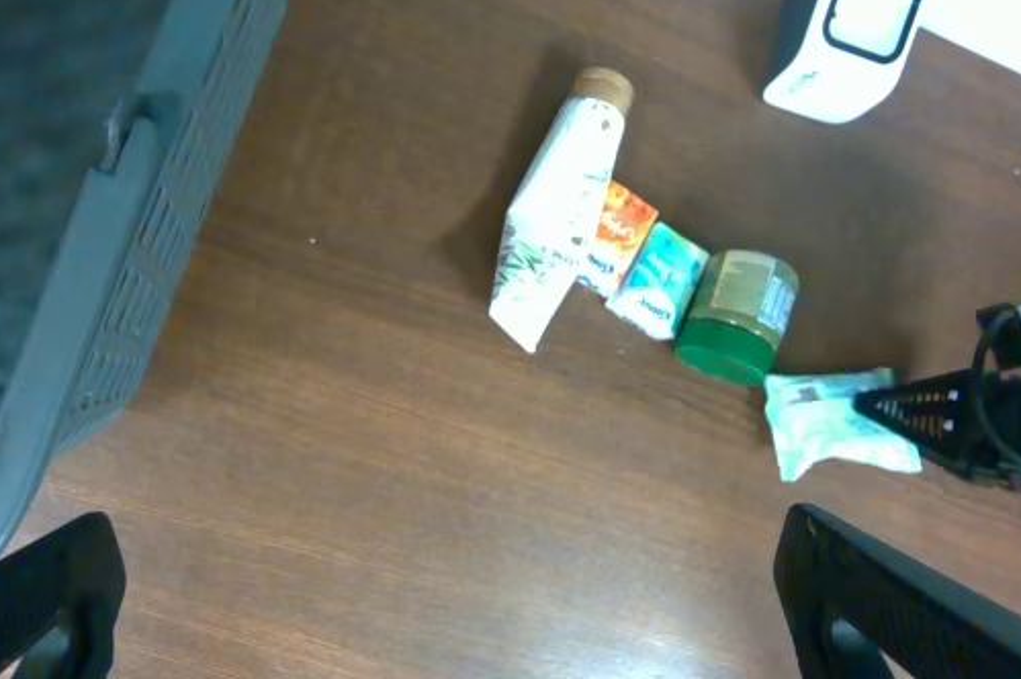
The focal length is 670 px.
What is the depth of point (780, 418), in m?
0.508
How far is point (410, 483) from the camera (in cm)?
46.4
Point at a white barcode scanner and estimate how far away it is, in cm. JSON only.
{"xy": [850, 23], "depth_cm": 51.0}
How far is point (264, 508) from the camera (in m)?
0.442
